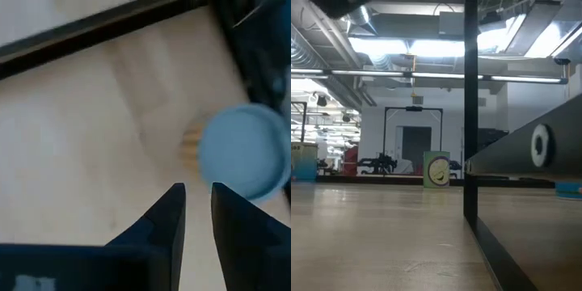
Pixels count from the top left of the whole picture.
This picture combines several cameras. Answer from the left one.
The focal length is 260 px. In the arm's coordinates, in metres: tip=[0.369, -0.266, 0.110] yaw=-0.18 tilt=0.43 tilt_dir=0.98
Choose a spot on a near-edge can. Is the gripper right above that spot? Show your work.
Near-edge can: at (244, 154)
Where the gripper would land: (160, 177)
Offset right in the picture ≈ 0.048 m
Offset up in the picture ≈ 0.018 m
Picture right, in the arm's axes = (cos(yaw), sin(yaw)) = (cos(-0.18), sin(-0.18)) = (0.984, -0.179)
Picture up, in the arm's axes = (-sin(yaw), cos(yaw)) = (0.179, 0.984)
Move = offset right · picture right + offset up · picture up = 0.048 · (0.984, -0.179) + 0.018 · (0.179, 0.984) = (0.050, 0.009) m
Target = tip + move = (0.369, -0.266) + (0.050, 0.009) = (0.419, -0.257) m
Distance to move = √(0.050² + 0.009²) = 0.051 m
Lined up (within 0.02 m)? 0.051 ≥ 0.02, so no
